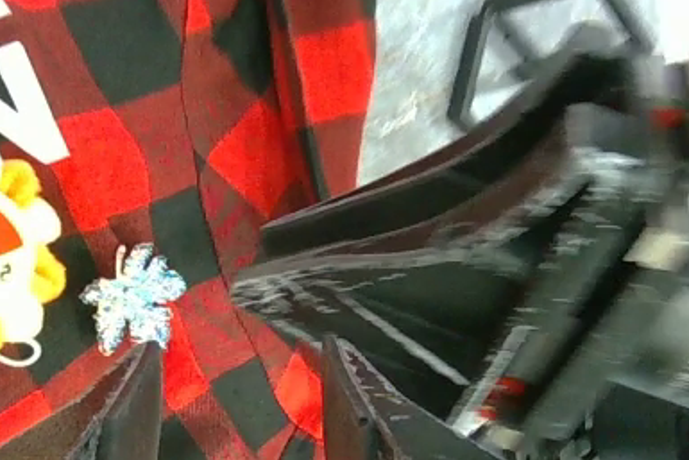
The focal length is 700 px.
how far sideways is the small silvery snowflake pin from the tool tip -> 1.5 inches left
